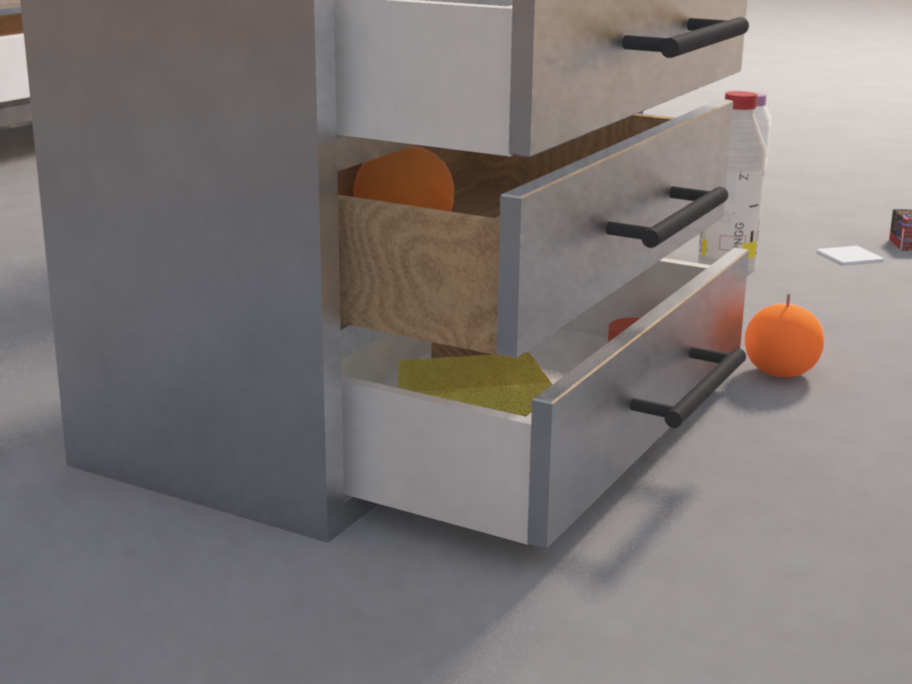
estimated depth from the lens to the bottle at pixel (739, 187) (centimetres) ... 124.0
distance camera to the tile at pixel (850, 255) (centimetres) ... 132.8
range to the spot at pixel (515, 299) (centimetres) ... 68.2
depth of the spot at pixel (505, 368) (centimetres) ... 89.1
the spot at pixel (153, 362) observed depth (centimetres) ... 78.9
